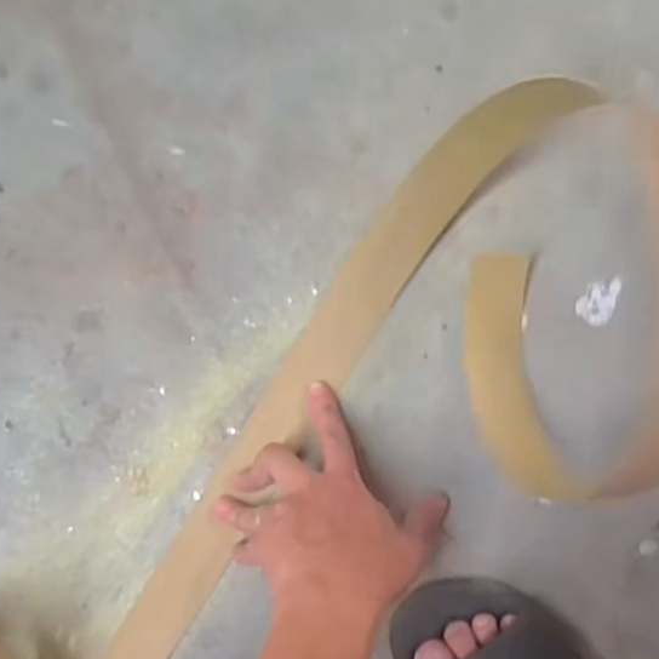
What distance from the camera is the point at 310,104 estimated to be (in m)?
0.56

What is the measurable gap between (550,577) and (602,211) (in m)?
0.26

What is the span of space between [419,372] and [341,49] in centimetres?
23.6

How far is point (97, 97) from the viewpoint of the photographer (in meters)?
0.59

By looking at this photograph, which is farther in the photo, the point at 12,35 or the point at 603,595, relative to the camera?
the point at 12,35

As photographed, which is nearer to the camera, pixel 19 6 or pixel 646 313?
pixel 646 313

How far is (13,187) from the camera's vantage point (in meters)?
0.59

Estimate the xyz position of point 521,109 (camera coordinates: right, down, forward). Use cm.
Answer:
(13.2, -14.7, 53.6)

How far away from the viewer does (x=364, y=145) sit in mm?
561

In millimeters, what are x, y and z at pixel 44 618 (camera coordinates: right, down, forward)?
(-217, 221, 560)

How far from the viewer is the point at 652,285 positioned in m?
0.53

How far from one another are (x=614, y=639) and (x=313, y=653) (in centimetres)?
26.7

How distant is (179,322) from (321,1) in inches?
9.79

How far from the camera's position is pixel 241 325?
1.849ft

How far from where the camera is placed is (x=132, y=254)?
0.57m

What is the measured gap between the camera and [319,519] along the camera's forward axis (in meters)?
0.45

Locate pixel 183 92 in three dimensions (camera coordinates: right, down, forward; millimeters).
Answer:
(-104, -167, 578)

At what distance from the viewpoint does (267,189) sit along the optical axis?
56.5cm

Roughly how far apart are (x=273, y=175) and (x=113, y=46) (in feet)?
0.50

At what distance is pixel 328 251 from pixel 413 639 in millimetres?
285

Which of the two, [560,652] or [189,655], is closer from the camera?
[560,652]
